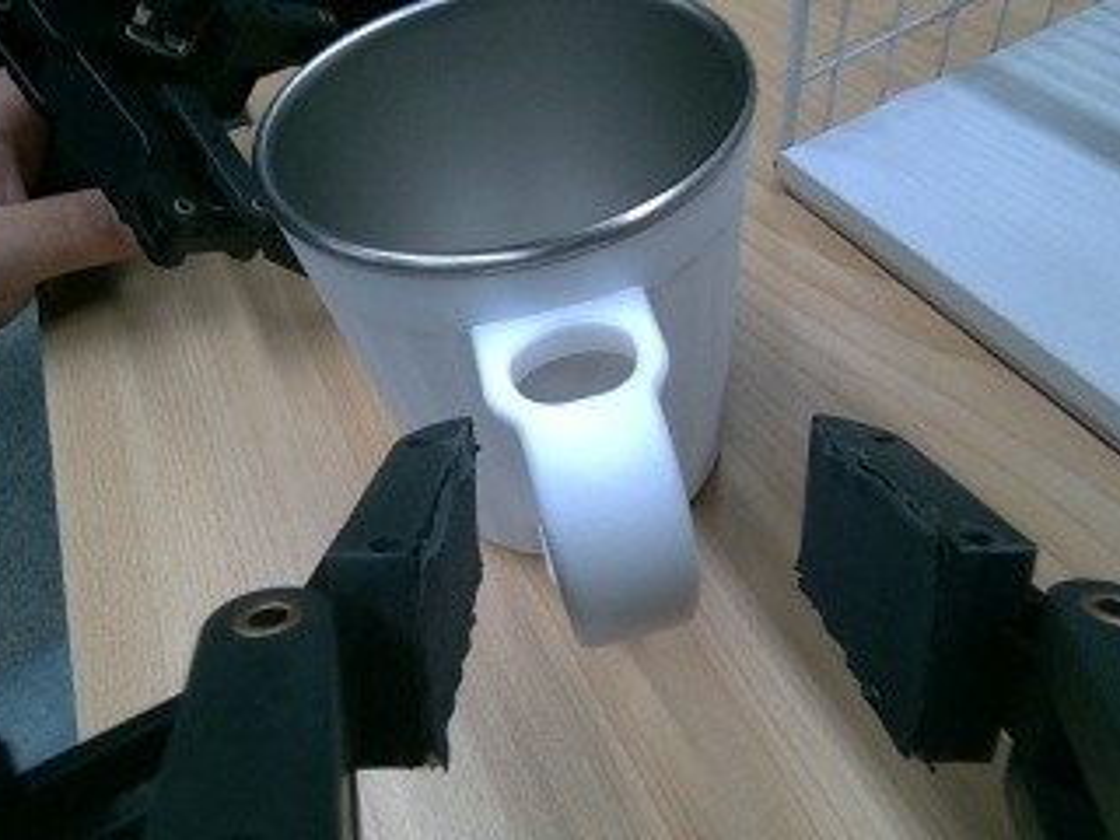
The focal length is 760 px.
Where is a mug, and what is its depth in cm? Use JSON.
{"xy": [502, 145], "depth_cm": 16.7}
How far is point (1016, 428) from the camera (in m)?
0.195
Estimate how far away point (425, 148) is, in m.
0.161
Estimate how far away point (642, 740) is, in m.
0.162
